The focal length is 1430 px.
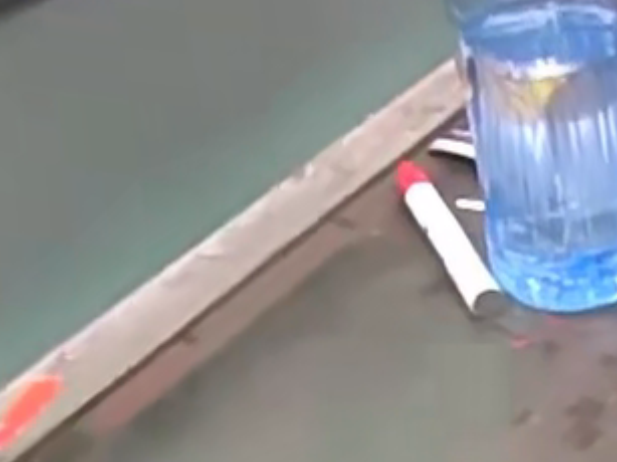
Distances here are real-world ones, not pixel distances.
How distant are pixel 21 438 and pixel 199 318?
0.095 meters

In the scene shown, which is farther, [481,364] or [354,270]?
[354,270]

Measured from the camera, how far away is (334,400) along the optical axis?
1.754ft

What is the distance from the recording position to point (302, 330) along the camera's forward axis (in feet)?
1.916

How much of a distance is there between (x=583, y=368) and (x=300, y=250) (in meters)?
0.151

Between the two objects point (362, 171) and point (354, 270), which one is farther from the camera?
point (362, 171)

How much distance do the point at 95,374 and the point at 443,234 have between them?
0.158 meters

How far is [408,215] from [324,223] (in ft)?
0.137

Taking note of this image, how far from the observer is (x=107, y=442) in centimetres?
53.0

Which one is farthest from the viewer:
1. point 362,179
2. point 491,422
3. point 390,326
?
point 362,179

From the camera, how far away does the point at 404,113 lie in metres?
0.734

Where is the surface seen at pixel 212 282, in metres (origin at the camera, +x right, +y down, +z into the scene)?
(-0.041, 0.022, 0.613)

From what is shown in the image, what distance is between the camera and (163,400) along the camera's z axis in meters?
0.551

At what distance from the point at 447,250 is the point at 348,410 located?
0.106m

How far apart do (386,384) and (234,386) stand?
5.9 centimetres

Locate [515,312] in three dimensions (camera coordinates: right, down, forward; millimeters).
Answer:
(81, 32, 559)

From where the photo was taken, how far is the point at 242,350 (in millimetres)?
574

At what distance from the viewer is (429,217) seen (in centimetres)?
62.5

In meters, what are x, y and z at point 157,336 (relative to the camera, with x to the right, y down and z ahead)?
(-0.062, 0.043, 0.591)

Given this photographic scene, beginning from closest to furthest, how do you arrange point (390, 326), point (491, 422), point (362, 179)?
point (491, 422) → point (390, 326) → point (362, 179)

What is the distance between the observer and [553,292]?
57.4cm

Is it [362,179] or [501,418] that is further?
[362,179]

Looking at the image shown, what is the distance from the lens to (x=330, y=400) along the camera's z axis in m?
0.534
